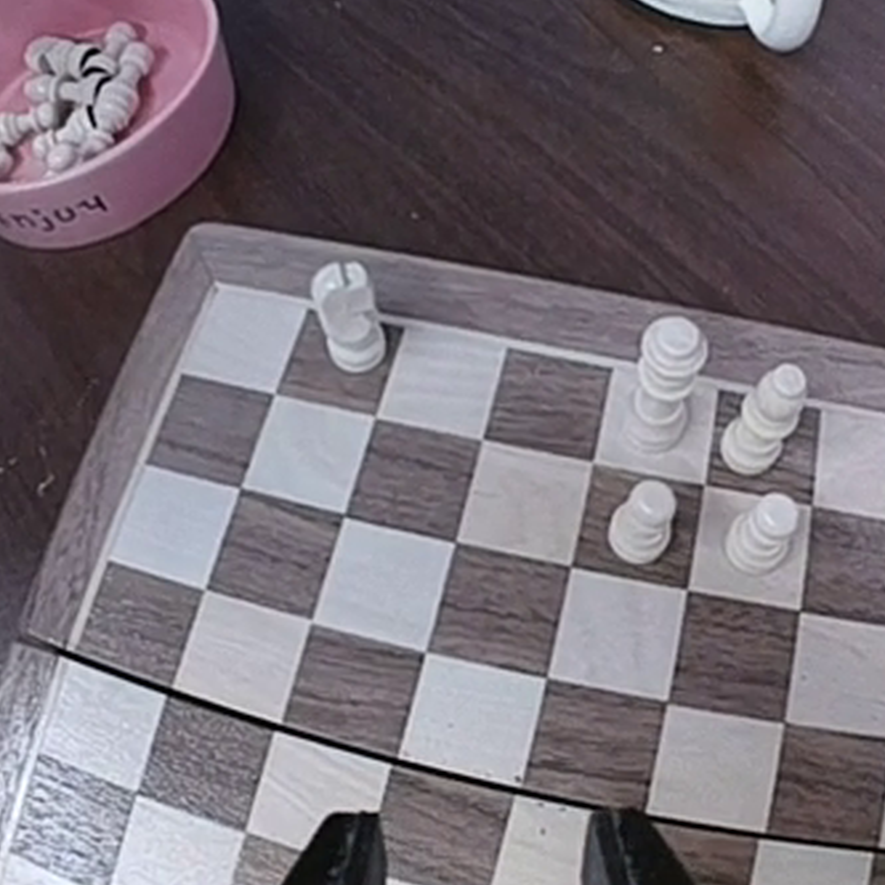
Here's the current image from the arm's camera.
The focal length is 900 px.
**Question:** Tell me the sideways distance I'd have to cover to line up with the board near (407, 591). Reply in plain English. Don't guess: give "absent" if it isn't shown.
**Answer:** The horizontal offset in the image from the tool tip to the board near (407, 591) is 1.8 centimetres to the left.

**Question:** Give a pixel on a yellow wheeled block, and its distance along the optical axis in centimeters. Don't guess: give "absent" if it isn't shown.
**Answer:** absent

